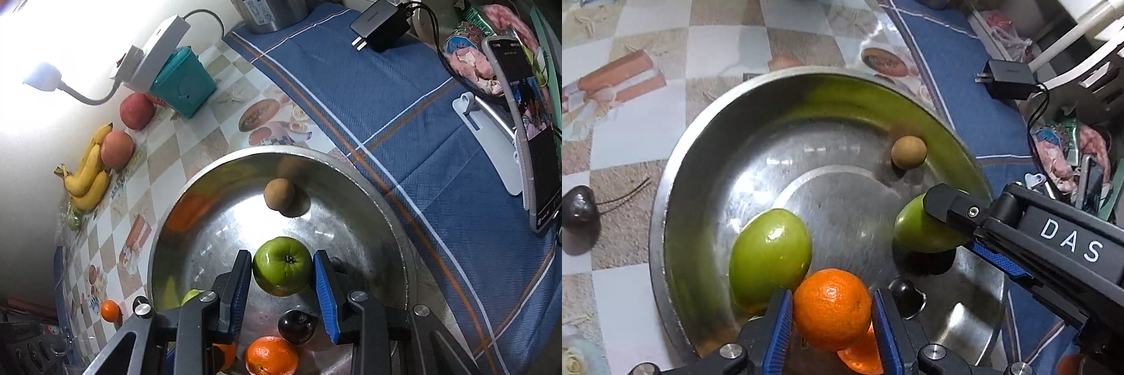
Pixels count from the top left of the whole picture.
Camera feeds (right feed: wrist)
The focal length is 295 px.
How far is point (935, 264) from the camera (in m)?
0.191
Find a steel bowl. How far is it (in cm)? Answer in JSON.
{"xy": [670, 192], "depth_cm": 12.6}
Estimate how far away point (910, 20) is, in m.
0.312
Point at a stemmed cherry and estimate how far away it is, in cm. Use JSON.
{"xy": [576, 207], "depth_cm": 11.5}
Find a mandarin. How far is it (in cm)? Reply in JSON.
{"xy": [832, 308], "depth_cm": 11.6}
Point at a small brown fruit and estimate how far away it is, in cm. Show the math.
Position in the image: (909, 152)
Endpoints: (902, 136), (914, 168)
Size in pixels = √((914 - 902)² + (168 - 136)²) = 34 px
Actual size ≈ 2.5 cm
Distance from the camera = focal length · actual size / size in pixels = 295 · 2.5 / 34 = 21.7 cm
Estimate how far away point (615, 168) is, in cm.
14.5
